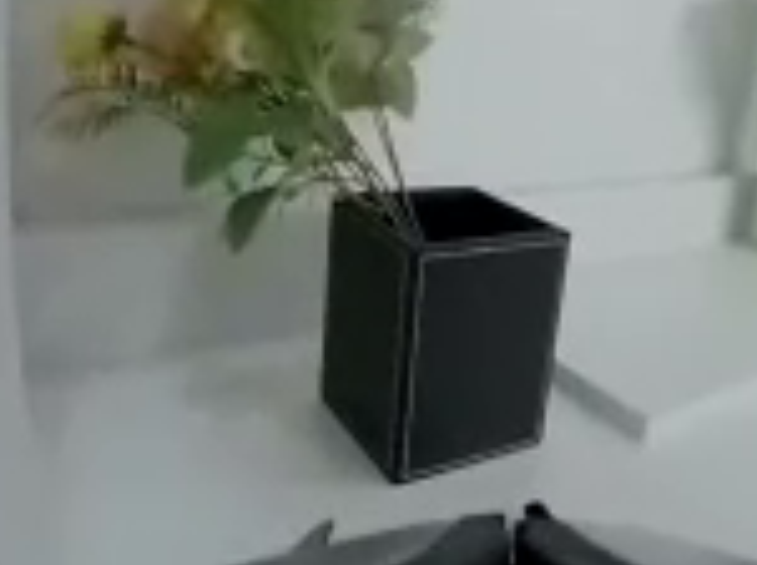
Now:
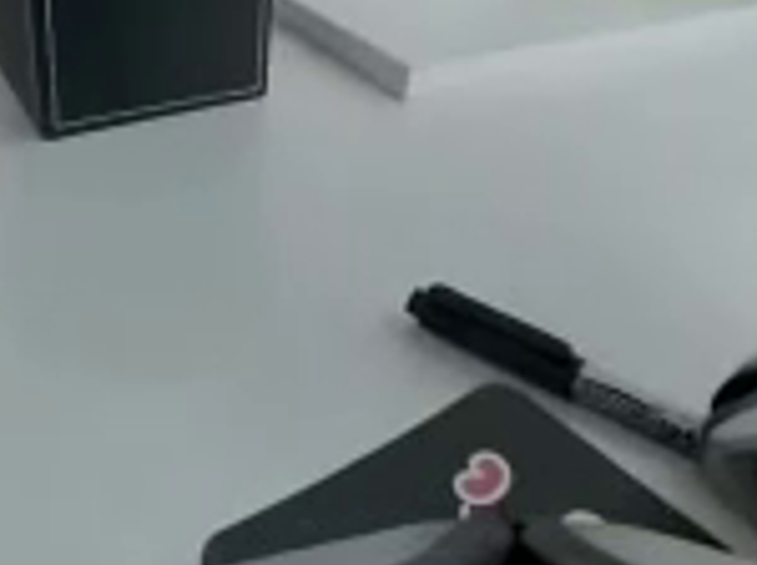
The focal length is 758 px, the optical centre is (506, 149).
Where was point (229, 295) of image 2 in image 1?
out of view
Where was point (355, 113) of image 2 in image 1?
[608, 451]
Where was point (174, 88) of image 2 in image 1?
[479, 443]
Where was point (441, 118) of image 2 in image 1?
[671, 451]
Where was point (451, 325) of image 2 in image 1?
out of view
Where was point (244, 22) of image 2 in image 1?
[531, 395]
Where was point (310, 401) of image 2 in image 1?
out of view
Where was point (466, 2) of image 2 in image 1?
[674, 342]
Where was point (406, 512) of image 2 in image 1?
out of view
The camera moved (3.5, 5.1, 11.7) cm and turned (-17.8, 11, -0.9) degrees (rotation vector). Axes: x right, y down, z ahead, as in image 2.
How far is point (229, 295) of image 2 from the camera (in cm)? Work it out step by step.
Same point in image 1: out of view, so can't triangulate
Estimated depth ~ 19.0 cm
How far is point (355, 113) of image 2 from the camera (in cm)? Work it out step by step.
Same point in image 1: (608, 451)
Lens distortion: too large to triangulate
Estimated depth ~ 29.7 cm
